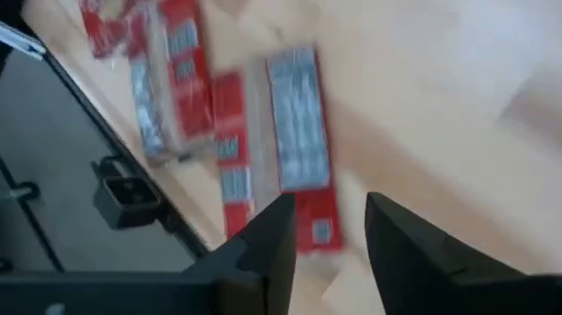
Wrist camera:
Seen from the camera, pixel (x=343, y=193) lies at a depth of 22 cm.
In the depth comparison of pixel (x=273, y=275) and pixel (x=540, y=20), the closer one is pixel (x=273, y=275).
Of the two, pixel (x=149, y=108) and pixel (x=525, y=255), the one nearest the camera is pixel (x=525, y=255).
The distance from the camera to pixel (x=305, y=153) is 24 cm.
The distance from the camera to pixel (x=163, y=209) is 33 cm.
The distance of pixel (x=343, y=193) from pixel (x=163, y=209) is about 19 cm.
